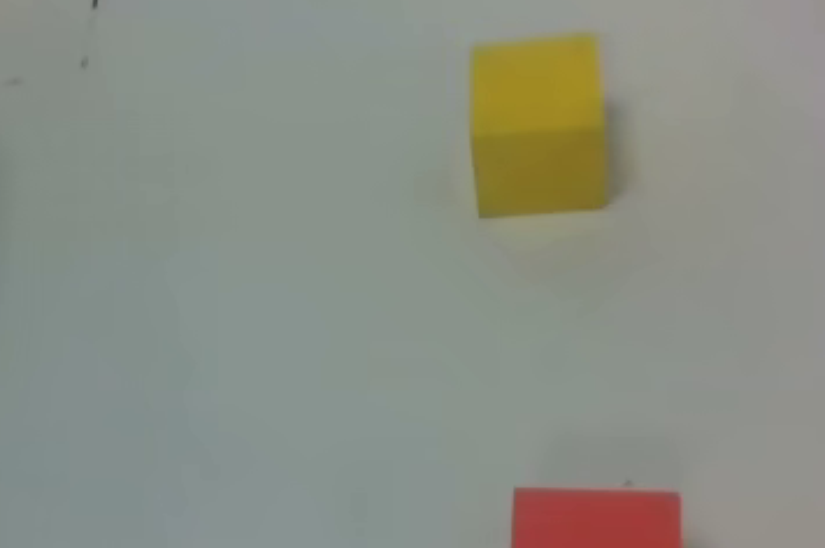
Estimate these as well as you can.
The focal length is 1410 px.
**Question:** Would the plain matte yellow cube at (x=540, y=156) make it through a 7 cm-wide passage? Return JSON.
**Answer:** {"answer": true}

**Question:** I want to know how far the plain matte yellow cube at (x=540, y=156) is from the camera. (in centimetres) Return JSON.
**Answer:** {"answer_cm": 40.3}

